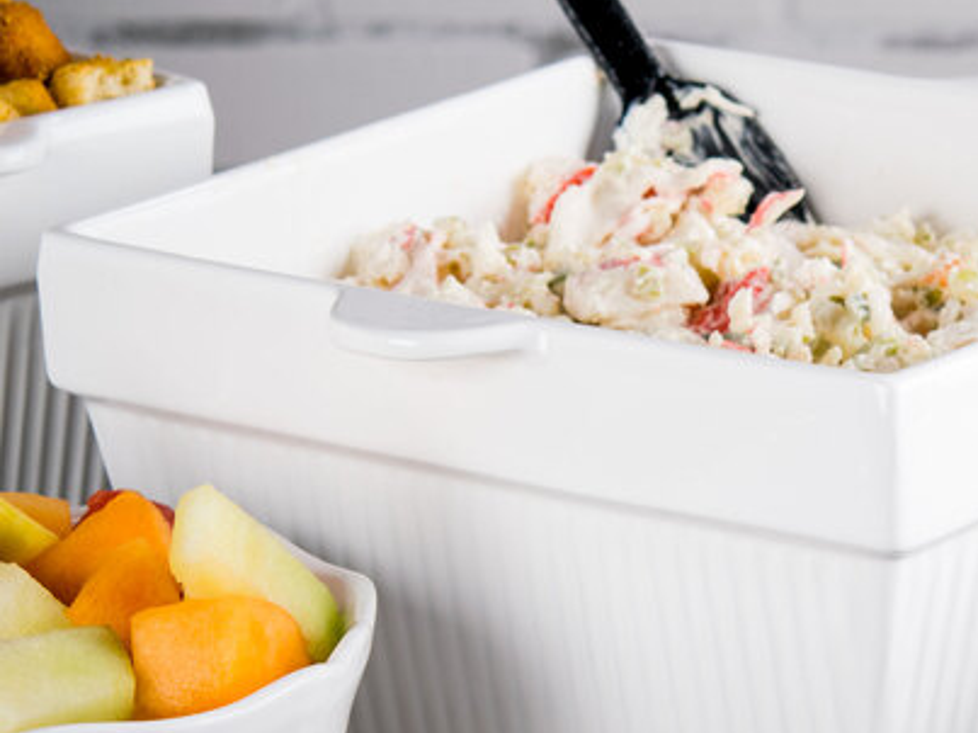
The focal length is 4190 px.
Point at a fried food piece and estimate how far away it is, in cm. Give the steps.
Pixel: (100, 78)
Opposite edges: (52, 86), (151, 71)
Span in pixels = √((151 − 52)² + (86 − 71)²) = 100 px
Physical span ≈ 2.5 cm
Depth = focal length × physical span ÷ span in pixels = 4190 × 2.5 ÷ 100 = 104.8 cm
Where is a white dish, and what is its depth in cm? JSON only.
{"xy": [780, 535], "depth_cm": 82.8}
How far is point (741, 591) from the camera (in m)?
0.841
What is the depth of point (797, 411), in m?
0.817
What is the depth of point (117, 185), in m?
1.028
